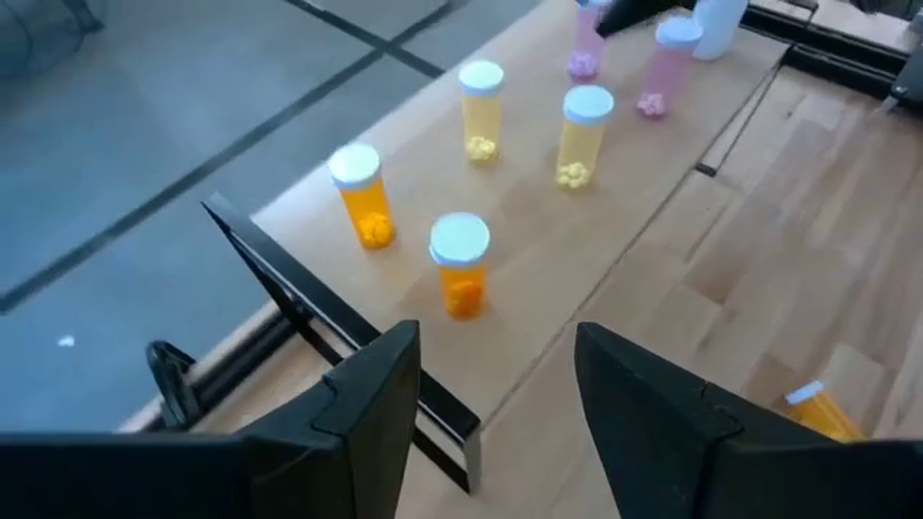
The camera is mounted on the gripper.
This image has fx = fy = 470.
(1) Judging by the image, how wide do you think the white cap near (459, 235) is?
Solution: Roughly 1.0 inches
(2) Tell me if the yellow bottle near (354, 165) is wider than 0.3 inches.
Solution: Yep
(3) Which would the camera see as farther away: the pink bottle near (678, 29) or the yellow bottle near (354, 165)?
Solution: The pink bottle
